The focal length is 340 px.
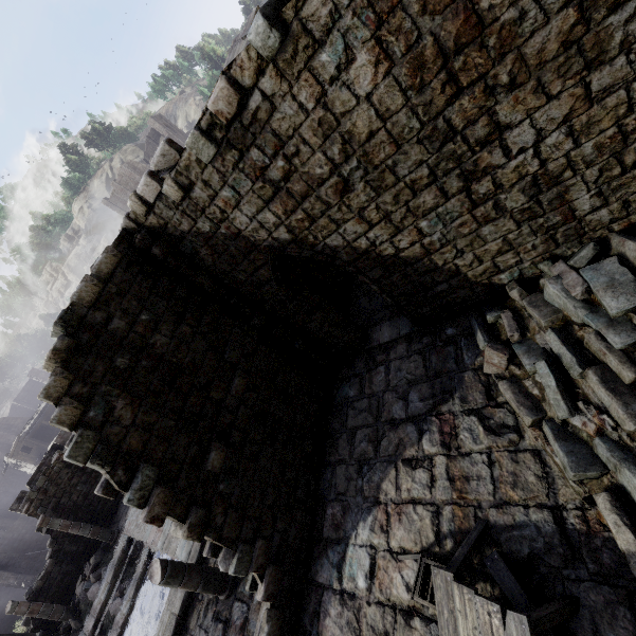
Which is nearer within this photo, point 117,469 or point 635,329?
point 635,329

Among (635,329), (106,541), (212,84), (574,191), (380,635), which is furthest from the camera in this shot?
(212,84)

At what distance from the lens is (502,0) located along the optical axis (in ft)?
12.3

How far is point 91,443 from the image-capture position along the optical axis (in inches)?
234

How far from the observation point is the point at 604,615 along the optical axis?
13.3 ft

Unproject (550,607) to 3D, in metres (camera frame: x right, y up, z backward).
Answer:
(2.82, -3.51, -4.07)

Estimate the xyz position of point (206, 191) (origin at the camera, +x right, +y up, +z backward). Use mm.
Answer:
(-2115, 2408, -6450)

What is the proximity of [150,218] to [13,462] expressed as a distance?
166 feet

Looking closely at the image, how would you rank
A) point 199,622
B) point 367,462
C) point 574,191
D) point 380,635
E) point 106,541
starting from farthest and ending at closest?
point 106,541 > point 199,622 > point 367,462 > point 380,635 > point 574,191

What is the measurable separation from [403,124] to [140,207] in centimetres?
540

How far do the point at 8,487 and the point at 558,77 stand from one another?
69962 millimetres

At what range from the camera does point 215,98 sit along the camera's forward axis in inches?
198

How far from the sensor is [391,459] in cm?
747

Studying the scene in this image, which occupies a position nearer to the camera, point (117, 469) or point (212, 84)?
point (117, 469)

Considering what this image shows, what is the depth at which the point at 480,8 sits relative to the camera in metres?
3.82

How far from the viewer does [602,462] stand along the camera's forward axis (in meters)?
4.56

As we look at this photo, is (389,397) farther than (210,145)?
Yes

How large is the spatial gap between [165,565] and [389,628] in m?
5.94

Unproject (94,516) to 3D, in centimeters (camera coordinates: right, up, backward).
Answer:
(-1382, -1231, -2048)

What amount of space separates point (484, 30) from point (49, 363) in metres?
8.19

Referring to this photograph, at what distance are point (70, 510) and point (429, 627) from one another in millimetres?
23090

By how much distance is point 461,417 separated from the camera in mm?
6710

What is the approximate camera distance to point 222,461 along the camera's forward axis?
729cm
